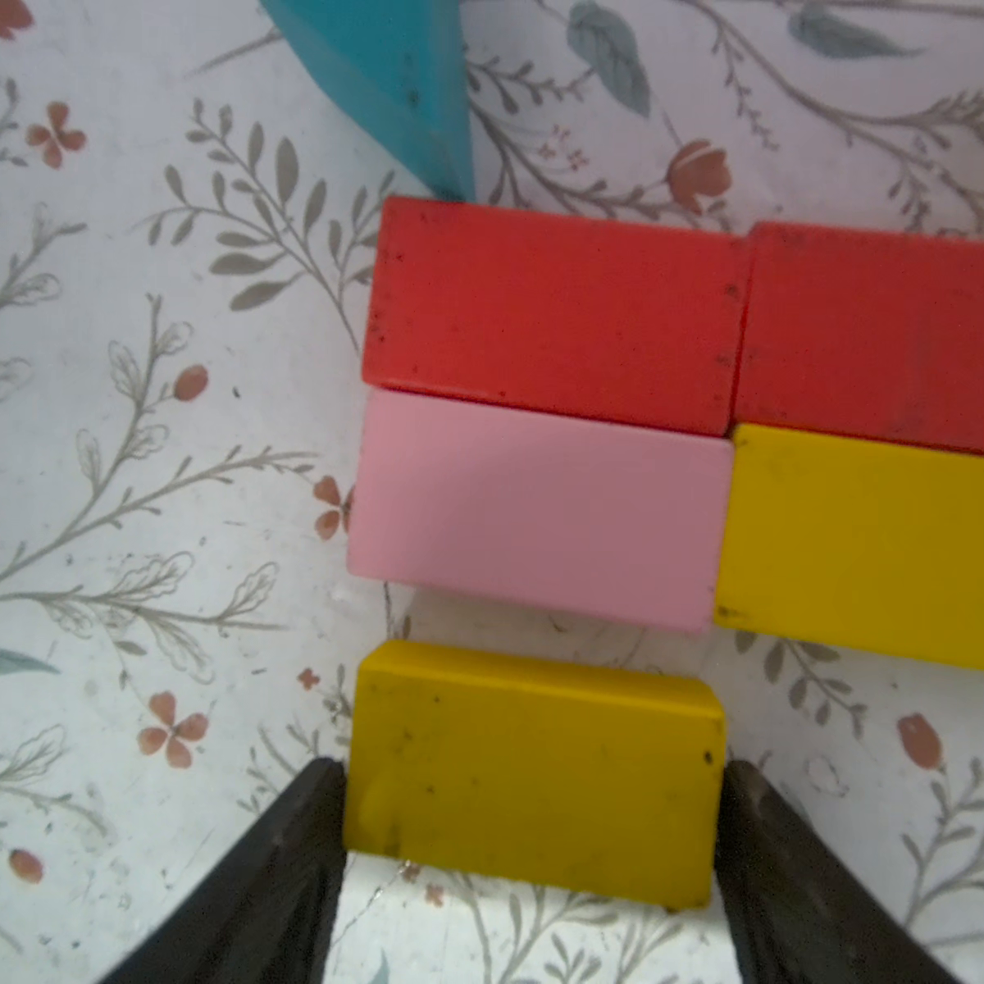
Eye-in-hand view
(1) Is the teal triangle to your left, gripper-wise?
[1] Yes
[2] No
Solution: 1
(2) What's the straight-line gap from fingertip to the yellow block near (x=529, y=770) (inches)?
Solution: 0.4 in
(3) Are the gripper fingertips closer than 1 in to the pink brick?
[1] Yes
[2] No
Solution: 2
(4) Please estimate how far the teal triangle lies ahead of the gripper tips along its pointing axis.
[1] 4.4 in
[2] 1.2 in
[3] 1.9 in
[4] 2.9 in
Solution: 2
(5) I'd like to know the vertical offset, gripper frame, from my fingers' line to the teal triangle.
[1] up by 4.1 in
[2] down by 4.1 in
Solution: 1
